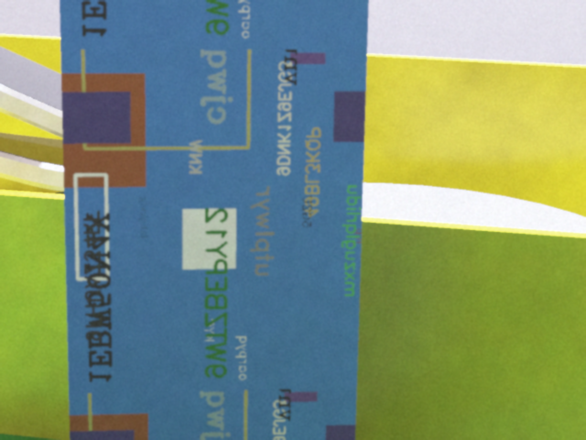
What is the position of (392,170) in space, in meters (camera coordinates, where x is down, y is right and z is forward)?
(-0.022, 0.044, 0.692)

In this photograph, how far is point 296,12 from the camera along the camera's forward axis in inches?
12.44

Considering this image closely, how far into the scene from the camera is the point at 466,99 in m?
0.677

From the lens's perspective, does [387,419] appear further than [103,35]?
Yes

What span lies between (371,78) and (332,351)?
0.358 m

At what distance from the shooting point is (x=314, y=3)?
0.316m

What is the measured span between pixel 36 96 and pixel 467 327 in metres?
0.167

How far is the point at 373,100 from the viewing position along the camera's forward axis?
2.248 feet

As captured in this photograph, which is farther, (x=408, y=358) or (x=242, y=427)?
(x=408, y=358)

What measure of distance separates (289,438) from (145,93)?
8.2 centimetres

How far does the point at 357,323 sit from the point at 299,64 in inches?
2.27

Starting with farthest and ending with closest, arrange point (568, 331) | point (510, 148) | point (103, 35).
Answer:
point (510, 148) > point (568, 331) > point (103, 35)

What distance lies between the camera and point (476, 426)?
44.2 centimetres

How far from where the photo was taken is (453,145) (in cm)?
68.3

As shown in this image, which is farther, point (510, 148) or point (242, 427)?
point (510, 148)

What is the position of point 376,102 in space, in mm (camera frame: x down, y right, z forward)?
(-51, 37, 685)

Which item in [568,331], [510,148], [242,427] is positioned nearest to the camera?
[242,427]

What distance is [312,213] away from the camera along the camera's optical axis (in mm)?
328

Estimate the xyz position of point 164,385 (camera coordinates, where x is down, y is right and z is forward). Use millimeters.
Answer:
(35, -28, 335)

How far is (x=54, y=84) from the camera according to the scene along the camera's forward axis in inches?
21.79

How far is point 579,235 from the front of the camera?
1.387ft

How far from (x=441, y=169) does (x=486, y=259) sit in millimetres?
262

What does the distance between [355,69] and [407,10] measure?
11.121 feet
